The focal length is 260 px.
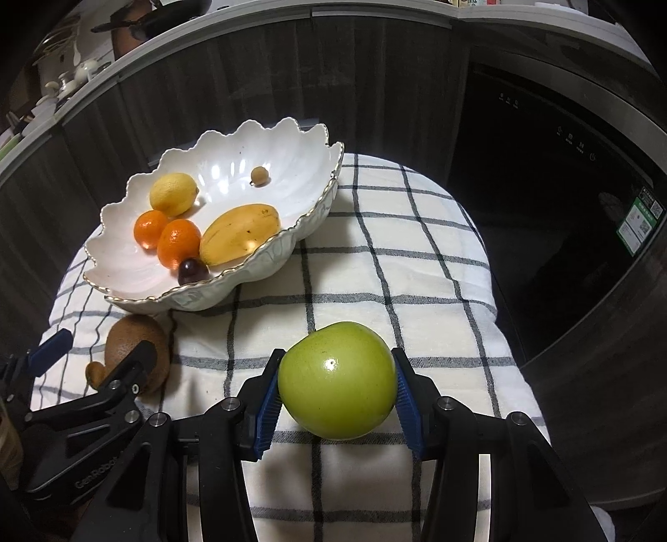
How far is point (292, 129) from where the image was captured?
26.8 cm

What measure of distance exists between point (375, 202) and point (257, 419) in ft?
0.815

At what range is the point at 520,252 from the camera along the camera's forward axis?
51.4 centimetres

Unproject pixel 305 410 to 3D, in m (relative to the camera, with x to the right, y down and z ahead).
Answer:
(-0.011, 0.043, 0.083)

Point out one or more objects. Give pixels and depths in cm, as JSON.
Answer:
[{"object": "green apple", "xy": [337, 380], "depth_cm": 8.2}, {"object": "bowl", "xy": [124, 258], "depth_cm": 20.8}]

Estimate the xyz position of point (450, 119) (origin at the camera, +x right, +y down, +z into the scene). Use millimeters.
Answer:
(333, -494, 586)

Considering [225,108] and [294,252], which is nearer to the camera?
[294,252]

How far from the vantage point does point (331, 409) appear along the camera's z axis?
80 millimetres

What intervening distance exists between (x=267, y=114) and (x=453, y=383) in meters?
0.740

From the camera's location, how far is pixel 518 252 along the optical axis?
20.37 inches

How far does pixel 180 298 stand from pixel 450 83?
786mm

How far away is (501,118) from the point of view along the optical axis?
15.04 inches

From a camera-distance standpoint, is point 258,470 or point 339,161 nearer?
point 258,470

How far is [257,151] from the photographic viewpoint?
0.973 ft

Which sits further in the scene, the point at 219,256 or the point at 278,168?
the point at 278,168

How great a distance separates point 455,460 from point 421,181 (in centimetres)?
31.1

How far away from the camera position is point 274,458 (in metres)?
0.130

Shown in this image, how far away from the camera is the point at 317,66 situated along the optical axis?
473 millimetres
